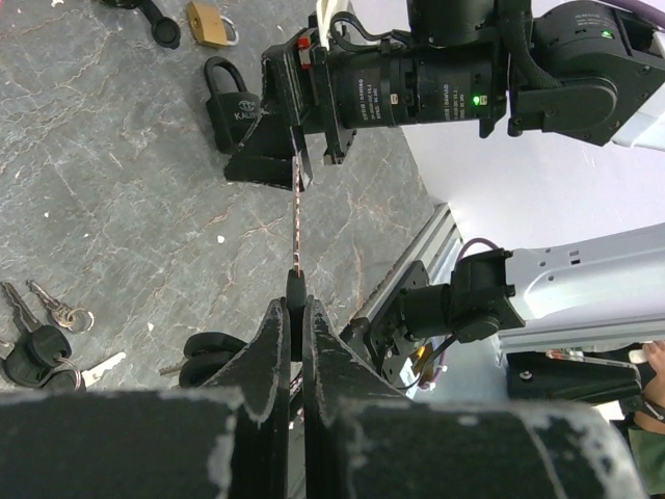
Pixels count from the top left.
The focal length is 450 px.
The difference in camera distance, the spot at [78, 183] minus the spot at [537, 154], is -44.4 centimetres.
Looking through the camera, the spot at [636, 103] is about 28.4 centimetres away.
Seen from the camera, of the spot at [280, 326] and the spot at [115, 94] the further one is the spot at [115, 94].
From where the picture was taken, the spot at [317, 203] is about 49.5 centimetres away.
